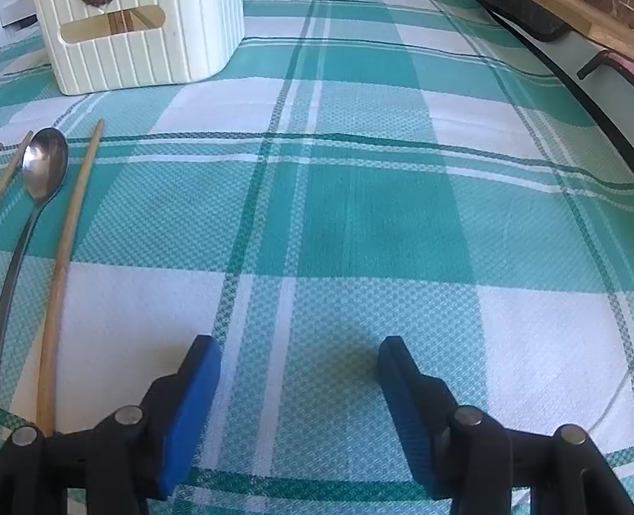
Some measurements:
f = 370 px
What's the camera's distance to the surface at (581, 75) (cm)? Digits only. 25
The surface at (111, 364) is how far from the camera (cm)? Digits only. 12
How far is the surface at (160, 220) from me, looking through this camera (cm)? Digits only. 16
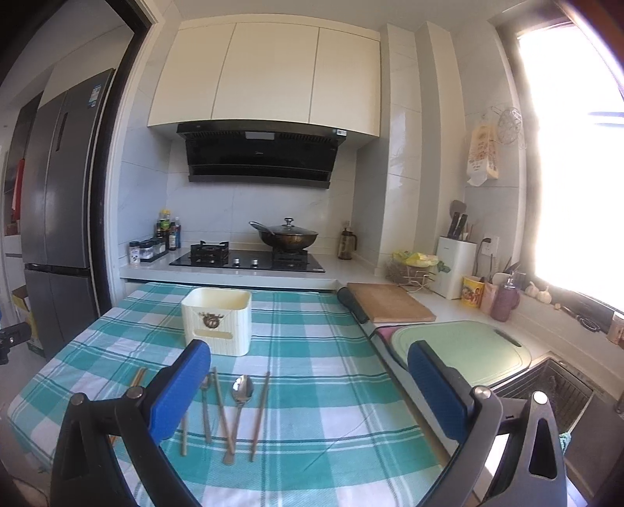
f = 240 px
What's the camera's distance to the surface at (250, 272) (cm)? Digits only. 103
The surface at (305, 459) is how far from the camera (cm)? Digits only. 28
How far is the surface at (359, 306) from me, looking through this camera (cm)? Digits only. 74
